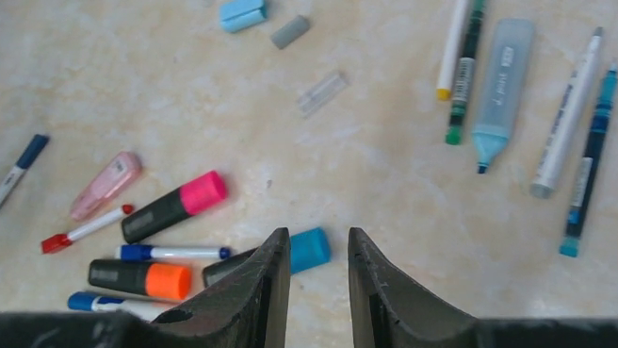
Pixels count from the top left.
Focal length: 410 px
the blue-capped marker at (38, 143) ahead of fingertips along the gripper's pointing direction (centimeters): 21.6
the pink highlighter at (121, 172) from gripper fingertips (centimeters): 27.9
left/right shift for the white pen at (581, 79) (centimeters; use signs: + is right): +15.7
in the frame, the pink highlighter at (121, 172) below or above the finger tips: above
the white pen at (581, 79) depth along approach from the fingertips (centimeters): 12.5
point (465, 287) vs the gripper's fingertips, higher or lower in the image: lower
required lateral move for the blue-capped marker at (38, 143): left
